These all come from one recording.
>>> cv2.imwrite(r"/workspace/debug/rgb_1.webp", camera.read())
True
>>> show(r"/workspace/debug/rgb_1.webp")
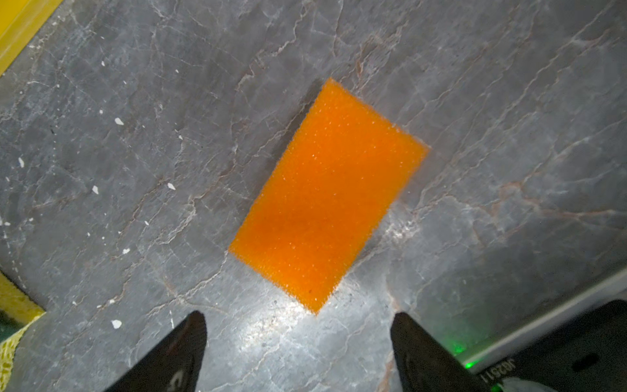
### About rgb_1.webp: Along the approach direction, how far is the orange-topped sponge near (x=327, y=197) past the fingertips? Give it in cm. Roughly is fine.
5

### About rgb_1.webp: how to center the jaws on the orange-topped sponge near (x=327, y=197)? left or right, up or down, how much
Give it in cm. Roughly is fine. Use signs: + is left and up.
-1, 3

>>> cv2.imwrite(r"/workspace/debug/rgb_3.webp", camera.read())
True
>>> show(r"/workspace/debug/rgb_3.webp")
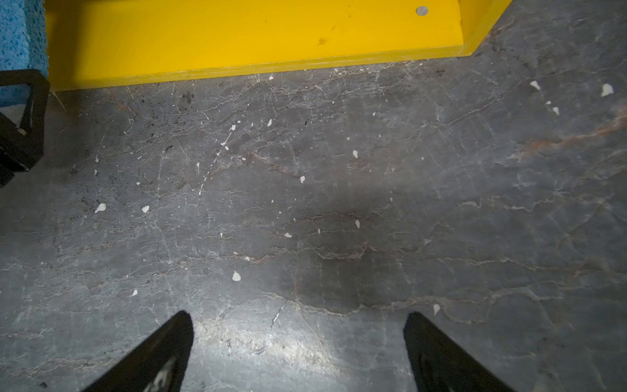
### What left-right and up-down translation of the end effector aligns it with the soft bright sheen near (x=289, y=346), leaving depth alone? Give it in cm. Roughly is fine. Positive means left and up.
1, -9

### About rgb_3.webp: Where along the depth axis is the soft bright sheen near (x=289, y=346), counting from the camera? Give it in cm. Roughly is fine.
17

